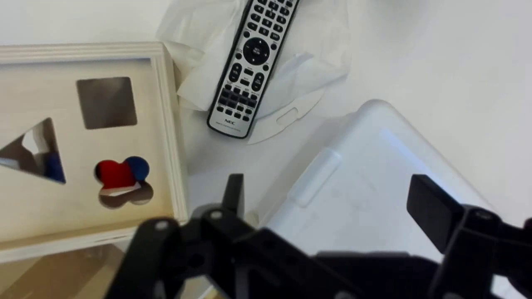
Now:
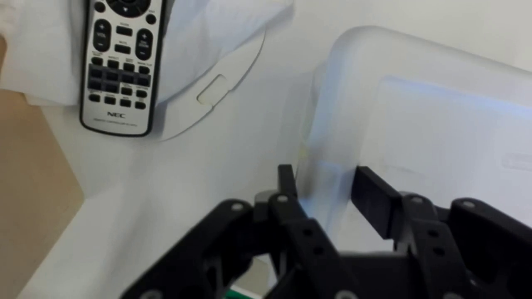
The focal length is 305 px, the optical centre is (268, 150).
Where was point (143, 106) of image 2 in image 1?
[247, 119]
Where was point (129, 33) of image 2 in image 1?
[251, 74]
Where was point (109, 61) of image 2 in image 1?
[235, 88]
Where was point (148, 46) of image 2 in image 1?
[260, 83]
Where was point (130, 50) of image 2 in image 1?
[249, 84]
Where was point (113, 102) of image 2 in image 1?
[230, 113]
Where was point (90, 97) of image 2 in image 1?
[218, 108]
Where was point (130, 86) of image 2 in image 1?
[243, 105]
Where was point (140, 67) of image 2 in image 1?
[252, 95]
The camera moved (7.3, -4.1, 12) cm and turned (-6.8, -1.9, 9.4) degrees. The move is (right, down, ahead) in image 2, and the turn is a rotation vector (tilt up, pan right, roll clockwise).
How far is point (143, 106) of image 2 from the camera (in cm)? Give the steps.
Same point in image 1: (247, 119)
Lens distortion: small
With the camera's turn undone = (247, 119) rotated by (6.8, 1.9, -9.4) degrees = (249, 85)
Shift in x = 249 - 143 = 106 px
Pixels from centre = 249 - 268 = -19 px
Depth = (focal length * move right - pixels from centre * move ahead) / shift = (305 * 7.3 - (-19) * 12) / 106 = (2226.5 - (-228)) / 106 = 2454.5 / 106 = 23.2 cm
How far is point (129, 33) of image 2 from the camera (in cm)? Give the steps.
Same point in image 1: (251, 74)
Lens distortion: small
With the camera's turn undone = (251, 74) rotated by (6.8, 1.9, -9.4) degrees = (245, 38)
Shift in x = 245 - 129 = 116 px
Pixels from centre = 245 - 268 = -23 px
Depth = (focal length * move right - pixels from centre * move ahead) / shift = (305 * 7.3 - (-23) * 12) / 116 = (2226.5 - (-276)) / 116 = 2502.5 / 116 = 21.6 cm
